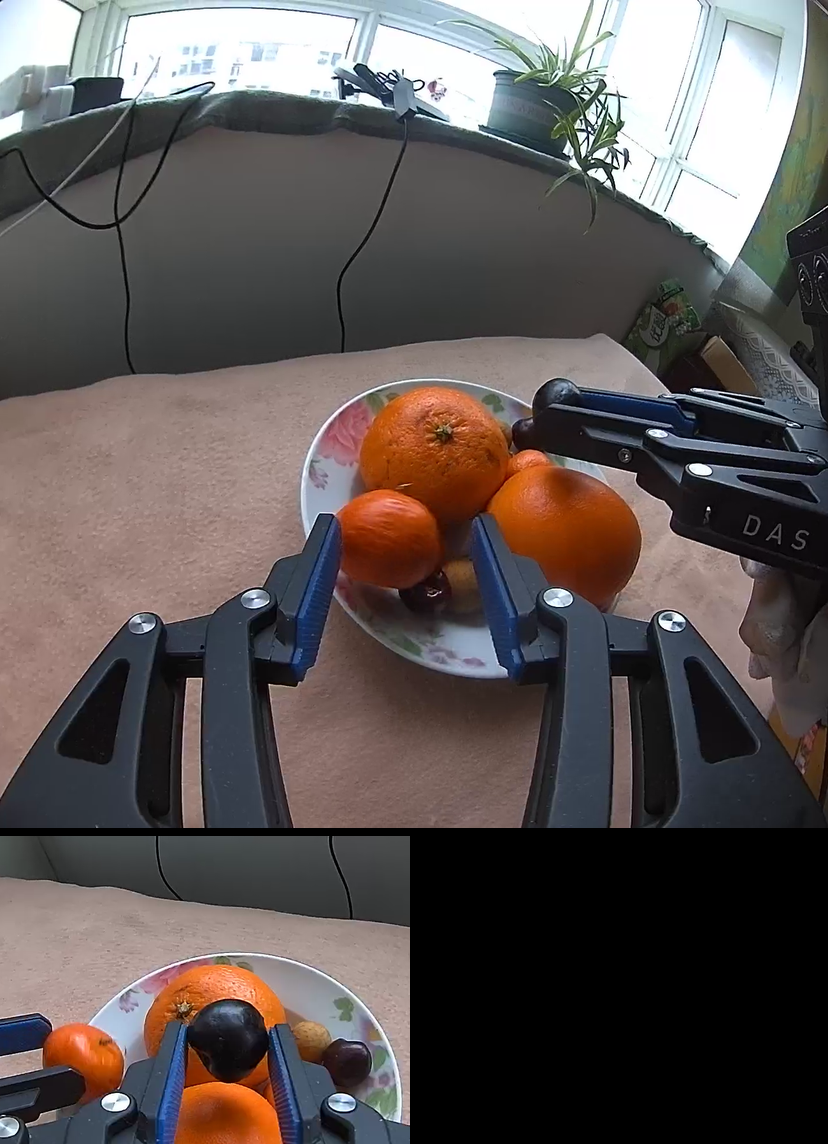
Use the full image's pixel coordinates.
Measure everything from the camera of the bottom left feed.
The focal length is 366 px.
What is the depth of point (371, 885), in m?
0.396
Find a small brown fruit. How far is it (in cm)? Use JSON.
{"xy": [311, 1038], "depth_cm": 17.6}
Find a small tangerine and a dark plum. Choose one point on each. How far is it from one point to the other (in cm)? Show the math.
Small tangerine: at (83, 1056), depth ≈ 14.0 cm
Dark plum: at (228, 1047), depth ≈ 10.9 cm
Gap across the image ≈ 6.3 cm
Depth gap = 14.0 - 10.9 = 3.1 cm
Straight-line distance = sqrt(gap across the image^2 + depth gap^2) = sqrt(6.3^2 + 3.1^2) = 7.0 cm
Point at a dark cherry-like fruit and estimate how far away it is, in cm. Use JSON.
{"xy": [346, 1062], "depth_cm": 15.8}
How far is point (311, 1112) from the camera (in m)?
0.075
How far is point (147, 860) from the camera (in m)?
0.493
